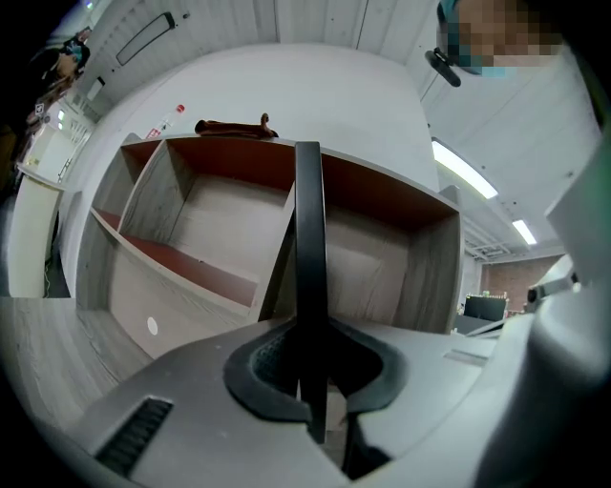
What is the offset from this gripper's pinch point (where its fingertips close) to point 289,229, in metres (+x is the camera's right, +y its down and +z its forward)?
(-0.028, -0.070, 0.053)

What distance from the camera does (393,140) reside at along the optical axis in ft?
1.10

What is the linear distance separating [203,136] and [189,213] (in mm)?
186

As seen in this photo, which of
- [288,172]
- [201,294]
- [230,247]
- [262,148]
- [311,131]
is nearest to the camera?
[201,294]

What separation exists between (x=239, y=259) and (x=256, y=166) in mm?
181

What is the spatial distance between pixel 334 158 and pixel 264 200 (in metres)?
0.17

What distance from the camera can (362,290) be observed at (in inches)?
10.67

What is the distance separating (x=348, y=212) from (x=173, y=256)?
352 millimetres

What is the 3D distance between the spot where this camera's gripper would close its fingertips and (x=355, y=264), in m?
0.19

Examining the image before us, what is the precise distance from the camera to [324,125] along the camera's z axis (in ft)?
1.08

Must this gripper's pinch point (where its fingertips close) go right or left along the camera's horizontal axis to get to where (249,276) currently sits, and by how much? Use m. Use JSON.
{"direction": "left", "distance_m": 0.119}

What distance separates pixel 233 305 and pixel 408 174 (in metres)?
0.46

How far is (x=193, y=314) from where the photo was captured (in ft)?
0.81

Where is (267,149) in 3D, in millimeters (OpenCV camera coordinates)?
(-58, -139, 186)

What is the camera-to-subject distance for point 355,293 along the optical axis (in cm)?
27.0

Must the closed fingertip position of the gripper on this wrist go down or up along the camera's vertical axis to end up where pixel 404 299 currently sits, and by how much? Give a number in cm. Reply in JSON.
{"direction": "down", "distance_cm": 6.3}

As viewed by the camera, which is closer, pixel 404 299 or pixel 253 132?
pixel 253 132

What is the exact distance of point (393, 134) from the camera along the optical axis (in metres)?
0.34

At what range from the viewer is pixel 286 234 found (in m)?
0.16

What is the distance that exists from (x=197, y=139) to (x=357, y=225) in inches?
13.69

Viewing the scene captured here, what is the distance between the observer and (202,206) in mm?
286

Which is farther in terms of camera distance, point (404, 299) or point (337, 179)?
point (404, 299)

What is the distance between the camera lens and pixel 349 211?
29.9 cm

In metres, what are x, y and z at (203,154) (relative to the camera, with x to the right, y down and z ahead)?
(-0.207, -0.177, 0.224)

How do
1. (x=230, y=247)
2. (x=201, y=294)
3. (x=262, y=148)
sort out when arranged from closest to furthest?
(x=201, y=294)
(x=262, y=148)
(x=230, y=247)

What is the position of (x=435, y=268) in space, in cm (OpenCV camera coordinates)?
(21.9, 4.3, 19.7)

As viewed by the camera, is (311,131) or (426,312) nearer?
(426,312)
